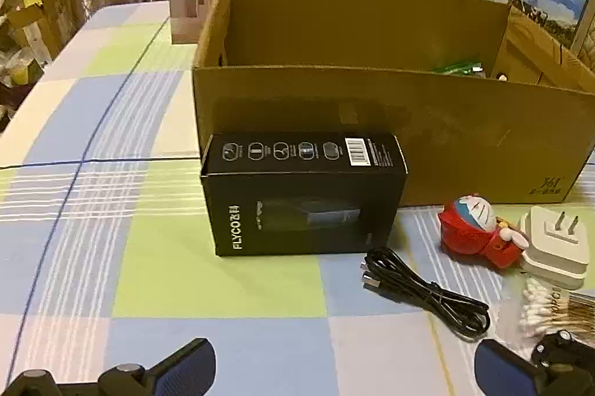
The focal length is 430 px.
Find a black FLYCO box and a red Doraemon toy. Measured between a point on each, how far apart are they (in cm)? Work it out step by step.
Black FLYCO box: at (281, 192), depth ≈ 26.6 cm
Red Doraemon toy: at (471, 229), depth ≈ 30.4 cm
Difference across the image ≈ 13.3 cm
Depth difference = 30.4 - 26.6 = 3.8 cm
Straight-line distance = √(difference across the image² + depth difference²) = √(13.3² + 3.8²) = 13.8 cm
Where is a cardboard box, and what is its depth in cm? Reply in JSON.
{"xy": [269, 69], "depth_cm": 24.5}
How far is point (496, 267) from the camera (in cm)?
33.0
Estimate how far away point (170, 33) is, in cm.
54.4
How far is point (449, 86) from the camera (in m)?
0.272
